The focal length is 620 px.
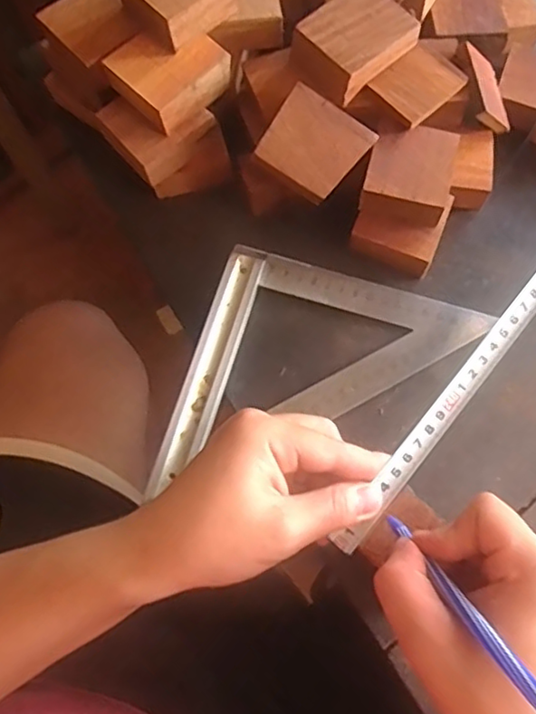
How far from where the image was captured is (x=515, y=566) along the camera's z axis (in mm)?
264

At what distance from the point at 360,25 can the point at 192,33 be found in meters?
0.110

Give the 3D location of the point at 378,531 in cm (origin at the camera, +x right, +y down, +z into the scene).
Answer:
(6.0, 9.3, 33.5)

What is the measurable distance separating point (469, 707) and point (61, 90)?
0.458 m

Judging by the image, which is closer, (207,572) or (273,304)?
(207,572)

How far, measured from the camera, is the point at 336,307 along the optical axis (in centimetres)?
42.3

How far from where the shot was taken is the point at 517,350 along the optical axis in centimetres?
40.8

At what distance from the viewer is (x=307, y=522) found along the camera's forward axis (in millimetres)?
308

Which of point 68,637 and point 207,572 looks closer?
point 207,572

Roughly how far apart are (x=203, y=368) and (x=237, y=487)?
11.9 cm

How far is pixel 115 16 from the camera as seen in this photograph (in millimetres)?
398

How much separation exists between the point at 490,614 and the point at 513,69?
1.260 feet

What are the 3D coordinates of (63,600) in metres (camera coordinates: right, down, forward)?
(-0.096, 0.115, 0.314)

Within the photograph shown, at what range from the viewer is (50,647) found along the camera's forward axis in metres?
0.339

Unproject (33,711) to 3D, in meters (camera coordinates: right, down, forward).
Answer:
(-0.149, 0.228, 0.435)

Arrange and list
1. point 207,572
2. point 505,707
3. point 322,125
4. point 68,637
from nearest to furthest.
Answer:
point 505,707 < point 207,572 < point 68,637 < point 322,125

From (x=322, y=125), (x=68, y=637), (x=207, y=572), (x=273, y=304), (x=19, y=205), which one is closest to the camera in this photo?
(x=207, y=572)

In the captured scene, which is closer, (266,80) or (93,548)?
(93,548)

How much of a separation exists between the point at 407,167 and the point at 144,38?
190 millimetres

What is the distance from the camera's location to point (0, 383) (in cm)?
64.7

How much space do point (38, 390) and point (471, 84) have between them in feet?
1.604

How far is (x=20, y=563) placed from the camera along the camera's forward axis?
0.336 metres

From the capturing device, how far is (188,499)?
0.308 m
